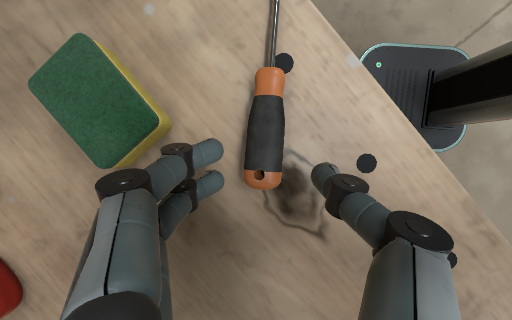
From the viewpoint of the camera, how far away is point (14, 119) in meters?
0.19

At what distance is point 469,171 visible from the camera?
3.371ft

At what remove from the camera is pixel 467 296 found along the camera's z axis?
186 mm

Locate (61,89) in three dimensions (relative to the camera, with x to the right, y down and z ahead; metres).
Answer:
(-0.155, -0.056, 0.155)

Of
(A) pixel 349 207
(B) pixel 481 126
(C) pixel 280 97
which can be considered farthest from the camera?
(B) pixel 481 126

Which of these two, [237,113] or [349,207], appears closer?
[349,207]

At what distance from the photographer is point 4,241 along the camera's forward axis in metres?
0.20

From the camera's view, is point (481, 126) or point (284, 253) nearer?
point (284, 253)

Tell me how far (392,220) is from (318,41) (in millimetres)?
165

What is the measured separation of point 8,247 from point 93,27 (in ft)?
0.78

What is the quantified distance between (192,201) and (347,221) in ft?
0.27

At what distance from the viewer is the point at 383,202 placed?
183 millimetres

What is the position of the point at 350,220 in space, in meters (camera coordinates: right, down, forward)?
(0.044, 0.028, 0.090)

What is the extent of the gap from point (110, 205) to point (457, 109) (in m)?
0.94

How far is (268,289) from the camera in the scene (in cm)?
19.3

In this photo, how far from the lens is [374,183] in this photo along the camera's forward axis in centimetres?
18.2

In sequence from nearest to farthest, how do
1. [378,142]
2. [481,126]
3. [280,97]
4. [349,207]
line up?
[349,207] → [280,97] → [378,142] → [481,126]

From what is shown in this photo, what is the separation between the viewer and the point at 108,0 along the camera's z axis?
18.1 cm

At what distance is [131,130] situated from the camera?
0.15m

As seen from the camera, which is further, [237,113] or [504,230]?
[504,230]

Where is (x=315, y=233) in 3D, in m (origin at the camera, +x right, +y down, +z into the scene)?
(0.057, 0.070, 0.187)

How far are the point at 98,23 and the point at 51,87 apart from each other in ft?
0.25

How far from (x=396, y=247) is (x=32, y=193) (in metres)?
0.30
